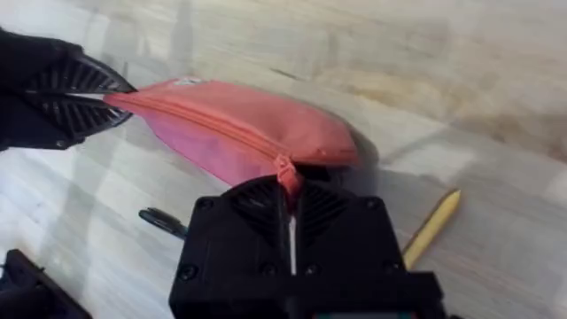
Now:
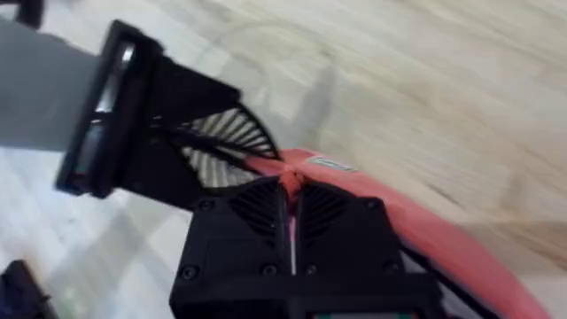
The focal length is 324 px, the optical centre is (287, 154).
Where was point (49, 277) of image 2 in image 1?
[38, 254]
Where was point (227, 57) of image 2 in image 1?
[107, 20]
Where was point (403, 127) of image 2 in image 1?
[246, 28]
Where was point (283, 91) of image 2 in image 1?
[154, 34]
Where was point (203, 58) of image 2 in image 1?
[89, 28]
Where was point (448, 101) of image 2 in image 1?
out of view
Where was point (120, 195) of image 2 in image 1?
[64, 170]
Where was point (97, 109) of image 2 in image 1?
out of view
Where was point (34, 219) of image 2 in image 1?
[13, 214]
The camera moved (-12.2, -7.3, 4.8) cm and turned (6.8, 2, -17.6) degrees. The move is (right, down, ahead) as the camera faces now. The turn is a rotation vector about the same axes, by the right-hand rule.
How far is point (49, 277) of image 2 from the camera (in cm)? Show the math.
In image 1: (38, 254)
Lens distortion: small
With the camera's turn undone = (38, 254) rotated by (-6.8, -2, 17.6) degrees = (-14, 212)
Parallax in y = 212 - 277 = -65 px
Pixels from centre = 212 - 154 = 58 px
Depth = (focal length * move down - pixels from centre * move ahead) / parallax = (324 * (-7.3) - 58 * 4.8) / (-65) = (-2365.2 - 278.4) / (-65) = -2643.6 / (-65) = 40.7 cm
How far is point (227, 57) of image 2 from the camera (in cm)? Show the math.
In image 1: (107, 20)
Lens distortion: small
With the camera's turn undone = (107, 20) rotated by (-6.8, -2, 17.6) degrees = (144, 13)
Parallax in x = 144 - 227 = -83 px
Pixels from centre = 144 - 287 = -143 px
Depth = (focal length * move right - pixels from centre * move ahead) / parallax = (324 * (-12.2) - (-143) * 4.8) / (-83) = (-3952.8 - (-686.4)) / (-83) = -3266.4 / (-83) = 39.4 cm
